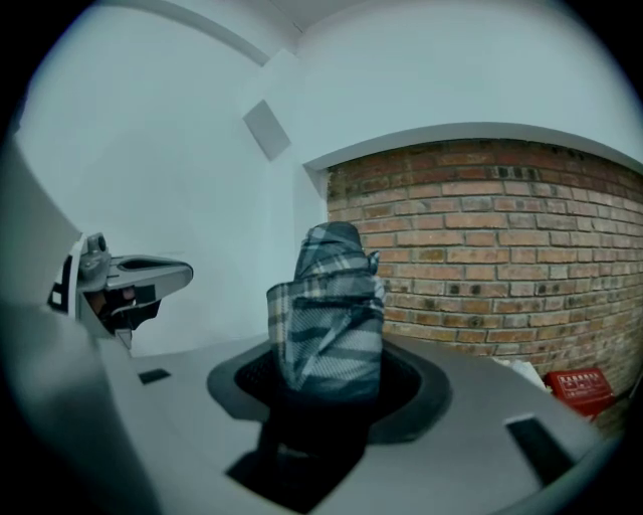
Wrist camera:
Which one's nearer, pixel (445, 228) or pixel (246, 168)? Pixel (445, 228)
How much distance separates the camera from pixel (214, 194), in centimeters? ~44.1 cm
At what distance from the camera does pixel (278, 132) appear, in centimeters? ~50.1 cm
